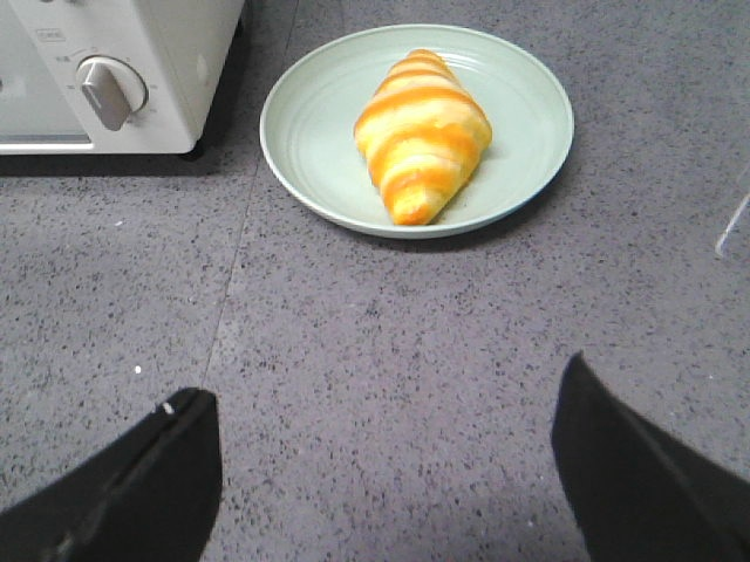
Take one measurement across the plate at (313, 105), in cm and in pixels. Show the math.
Real span ≈ 19.1 cm
Edges: (260, 131), (572, 131)
Span in pixels = 572 - 260 = 312 px
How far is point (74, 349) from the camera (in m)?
0.311
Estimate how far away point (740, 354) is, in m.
0.287
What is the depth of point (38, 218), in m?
0.369
